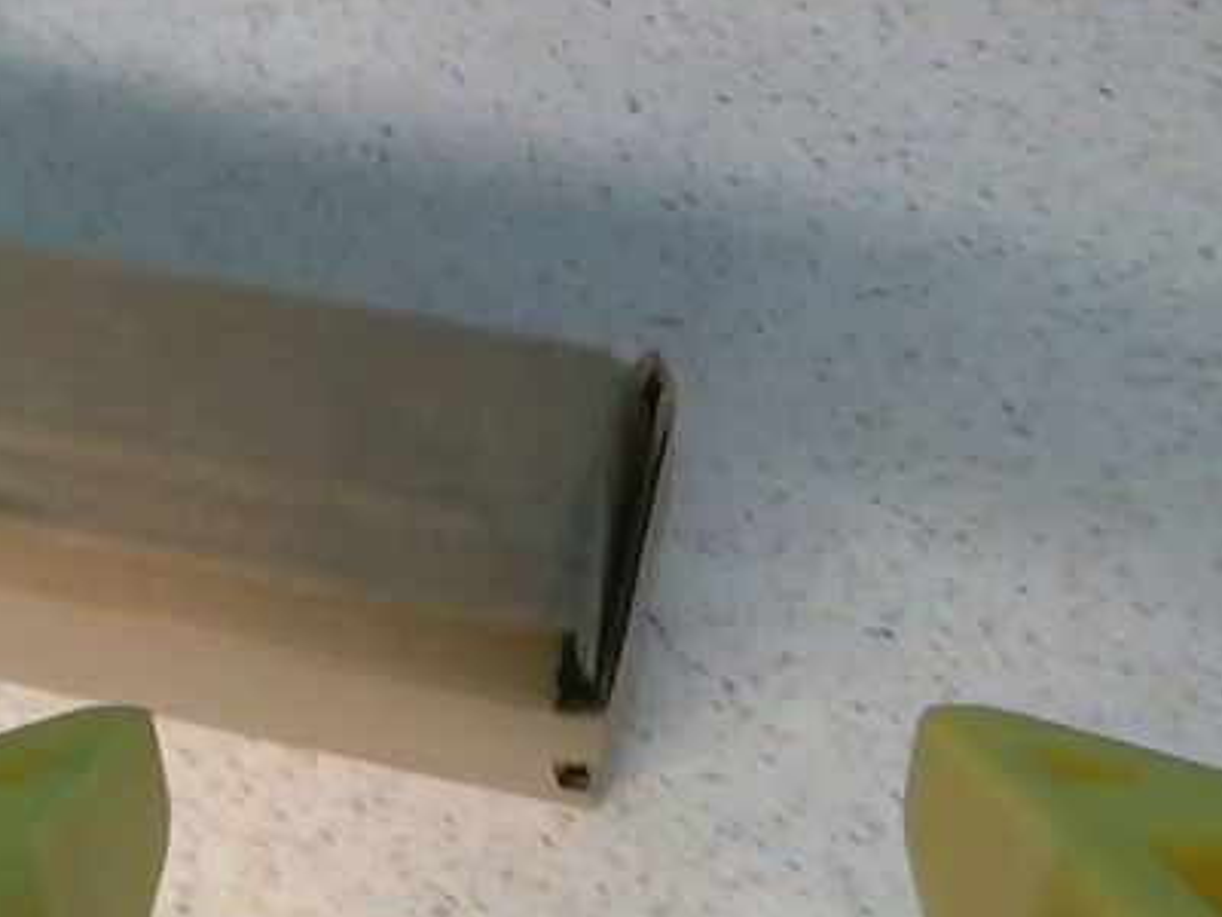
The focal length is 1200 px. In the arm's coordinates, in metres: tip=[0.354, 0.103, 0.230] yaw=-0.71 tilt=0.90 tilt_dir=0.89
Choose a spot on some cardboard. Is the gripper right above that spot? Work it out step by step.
Cardboard: at (346, 530)
Going straight down, the gripper lands at: (571, 846)
Error right in the picture ≈ -0.025 m
Error up in the picture ≈ 0.032 m
Picture right, in the arm's axes = (cos(yaw), sin(yaw)) = (cos(-0.71), sin(-0.71)) = (0.758, -0.652)
Picture up, in the arm's axes = (-sin(yaw), cos(yaw)) = (0.652, 0.758)
Move = error right · picture right + error up · picture up = -0.025 · (0.758, -0.652) + 0.032 · (0.652, 0.758) = (0.002, 0.041) m
Goal = tip + move = (0.354, 0.103) + (0.002, 0.041) = (0.356, 0.144) m
Distance to move = √(0.002² + 0.041²) = 0.041 m
Lined up (within 0.02 m)? 0.041 ≥ 0.02, so no
